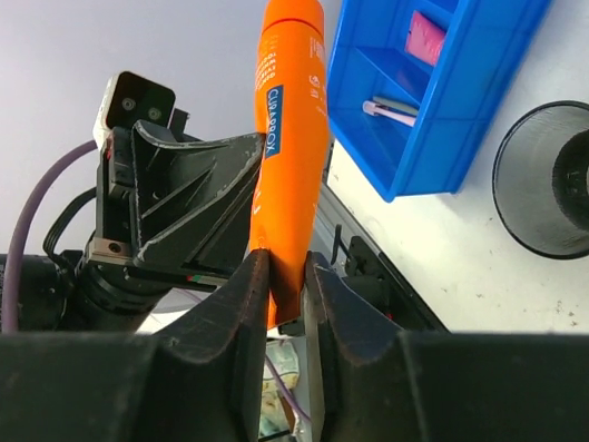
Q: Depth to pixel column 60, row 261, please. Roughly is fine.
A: In this image, the depth of pixel column 60, row 261 is roughly 269 millimeters.
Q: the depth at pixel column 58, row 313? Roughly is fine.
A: Looking through the camera, pixel column 58, row 313 is about 252 millimeters away.
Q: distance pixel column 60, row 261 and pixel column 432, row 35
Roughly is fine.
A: Taking depth into account, pixel column 60, row 261 and pixel column 432, row 35 are 393 millimeters apart.
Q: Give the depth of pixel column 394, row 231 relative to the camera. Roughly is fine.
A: Along the camera's viewing axis, pixel column 394, row 231 is 573 millimeters out.
